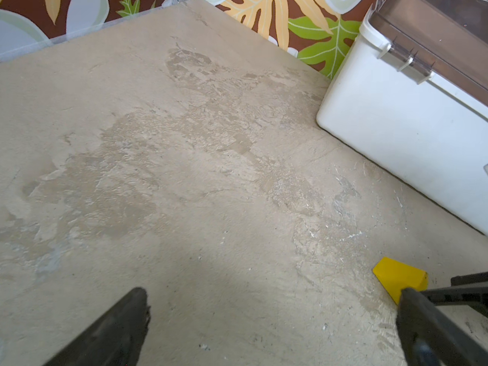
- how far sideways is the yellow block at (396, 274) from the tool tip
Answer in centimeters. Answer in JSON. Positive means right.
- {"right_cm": 12.0}
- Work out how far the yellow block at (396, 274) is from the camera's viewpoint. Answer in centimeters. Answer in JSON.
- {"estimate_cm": 24.2}
